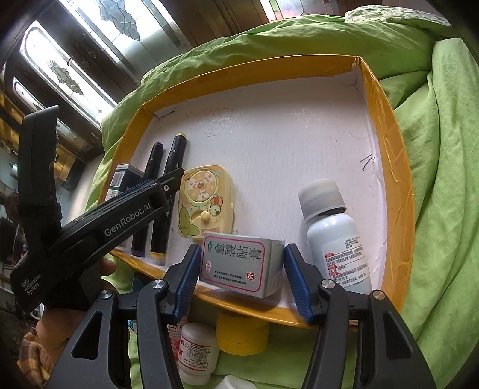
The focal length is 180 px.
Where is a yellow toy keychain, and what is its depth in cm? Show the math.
Location: (205, 203)
Edge pixels: (178, 202), (234, 202)
Span in pixels = 234 − 178 = 56 px
Actual span ≈ 4.9 cm
Distance from the camera = focal length × actual span / span in pixels = 180 × 4.9 / 56 = 15.8 cm
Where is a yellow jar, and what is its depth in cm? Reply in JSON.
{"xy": [242, 334], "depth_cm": 9.8}
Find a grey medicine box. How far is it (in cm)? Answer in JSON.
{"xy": [236, 264], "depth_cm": 9.9}
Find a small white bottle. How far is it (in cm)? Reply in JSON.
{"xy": [196, 352], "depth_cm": 10.4}
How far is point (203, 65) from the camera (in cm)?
20.4
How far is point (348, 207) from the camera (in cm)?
11.9
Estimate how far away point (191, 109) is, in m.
0.233
